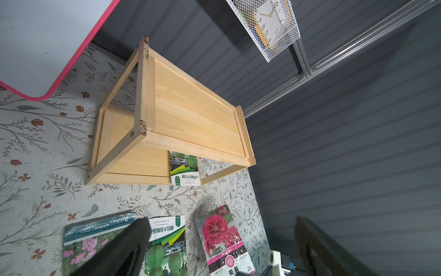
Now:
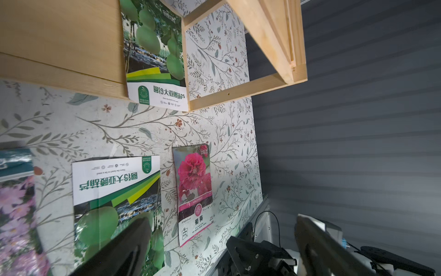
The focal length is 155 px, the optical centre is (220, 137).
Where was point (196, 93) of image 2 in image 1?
[204, 172]
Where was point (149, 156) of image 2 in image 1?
[179, 216]
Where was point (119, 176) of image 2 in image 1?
[165, 228]
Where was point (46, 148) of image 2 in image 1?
[138, 212]
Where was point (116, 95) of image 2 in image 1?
[165, 183]
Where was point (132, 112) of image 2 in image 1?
[171, 190]
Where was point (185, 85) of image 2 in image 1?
[197, 170]
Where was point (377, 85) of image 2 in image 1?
[331, 148]
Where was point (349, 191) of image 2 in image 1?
[345, 238]
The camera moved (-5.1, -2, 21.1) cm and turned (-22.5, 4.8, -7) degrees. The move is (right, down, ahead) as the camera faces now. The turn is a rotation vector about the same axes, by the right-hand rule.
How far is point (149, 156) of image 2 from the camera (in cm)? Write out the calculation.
Same point in image 1: (179, 216)
Lens distortion: small, but non-square pixels can throw off triangulation
Estimated depth ≈ 25.3 cm
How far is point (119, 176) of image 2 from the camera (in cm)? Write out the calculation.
Same point in image 1: (165, 228)
Lens distortion: small, but non-square pixels can throw off triangulation
Estimated depth ≈ 21.2 cm
